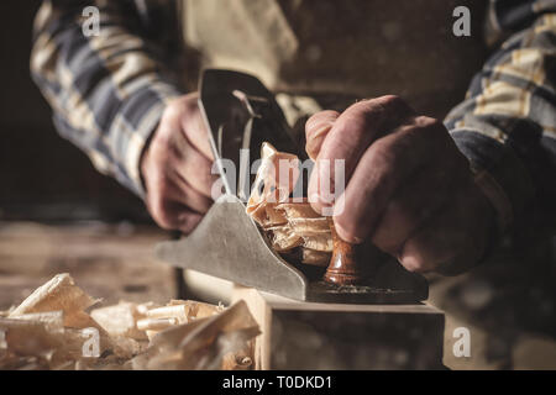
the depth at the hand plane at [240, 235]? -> 42.6 cm
